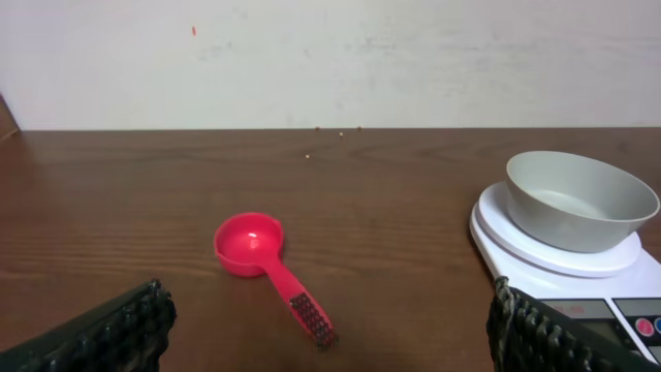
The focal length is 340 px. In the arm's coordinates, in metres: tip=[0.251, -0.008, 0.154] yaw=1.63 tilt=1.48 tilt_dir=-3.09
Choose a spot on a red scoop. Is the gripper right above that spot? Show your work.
Red scoop: pixel (249, 238)
Where the gripper would land: below the image
Gap right in the image ≈ -0.085 m
Gap up in the image ≈ 0.202 m
Image right, in the arm's axes = (cos(yaw), sin(yaw)) = (cos(1.63), sin(1.63)) = (-0.059, 0.998)
Image up, in the arm's axes = (-sin(yaw), cos(yaw)) = (-0.998, -0.059)
Move = gap right · image right + gap up · image up = -0.085 · (-0.059, 0.998) + 0.202 · (-0.998, -0.059) = (-0.197, -0.097) m
Goal = tip + move = (0.251, -0.008) + (-0.197, -0.097) = (0.054, -0.105) m
Length of the move = √((-0.197)² + (-0.097)²) = 0.220 m
Lined up (within 0.02 m)? 0.220 ≥ 0.02, so no
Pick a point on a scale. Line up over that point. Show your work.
Scale: pixel (600, 287)
Where the gripper would land: below the image
Gap right in the image ≈ 0.225 m
Gap up in the image ≈ 0.129 m
Image right, in the arm's axes = (cos(yaw), sin(yaw)) = (cos(1.63), sin(1.63)) = (-0.059, 0.998)
Image up, in the arm's axes = (-sin(yaw), cos(yaw)) = (-0.998, -0.059)
Move = gap right · image right + gap up · image up = 0.225 · (-0.059, 0.998) + 0.129 · (-0.998, -0.059) = (-0.142, 0.217) m
Goal = tip + move = (0.251, -0.008) + (-0.142, 0.217) = (0.109, 0.209) m
Length of the move = √((-0.142)² + 0.217²) = 0.259 m
Lined up before the move (within 0.02 m)? 0.259 ≥ 0.02, so no
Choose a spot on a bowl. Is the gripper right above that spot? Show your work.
Bowl: pixel (579, 203)
Where the gripper would land: below the image
Gap right in the image ≈ 0.258 m
Gap up in the image ≈ 0.221 m
Image right, in the arm's axes = (cos(yaw), sin(yaw)) = (cos(1.63), sin(1.63)) = (-0.059, 0.998)
Image up, in the arm's axes = (-sin(yaw), cos(yaw)) = (-0.998, -0.059)
Move = gap right · image right + gap up · image up = 0.258 · (-0.059, 0.998) + 0.221 · (-0.998, -0.059) = (-0.236, 0.244) m
Goal = tip + move = (0.251, -0.008) + (-0.236, 0.244) = (0.015, 0.236) m
Length of the move = √((-0.236)² + 0.244²) = 0.339 m
Lined up (within 0.02 m)? 0.339 ≥ 0.02, so no
